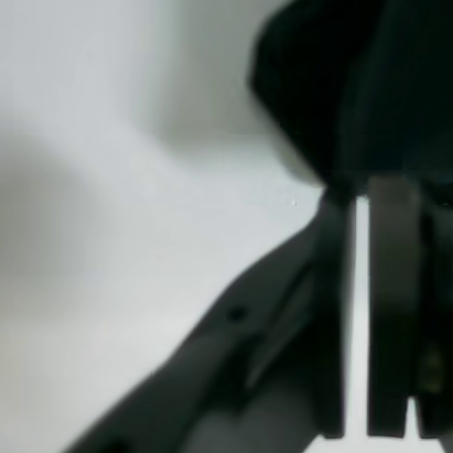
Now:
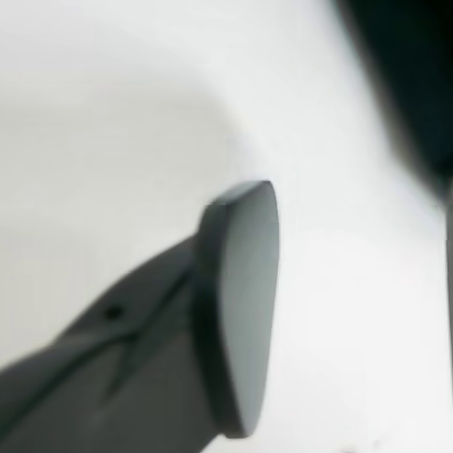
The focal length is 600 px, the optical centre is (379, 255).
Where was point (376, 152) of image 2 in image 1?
hidden
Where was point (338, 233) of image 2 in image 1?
out of view
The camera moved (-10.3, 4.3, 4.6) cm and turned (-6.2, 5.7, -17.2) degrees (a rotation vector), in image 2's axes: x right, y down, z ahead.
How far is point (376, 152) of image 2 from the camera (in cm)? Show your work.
In image 1: hidden, so can't triangulate
Depth by eye ≈ 17.9 cm
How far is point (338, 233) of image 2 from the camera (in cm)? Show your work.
In image 1: out of view, so can't triangulate
Depth by eye ≈ 17.3 cm
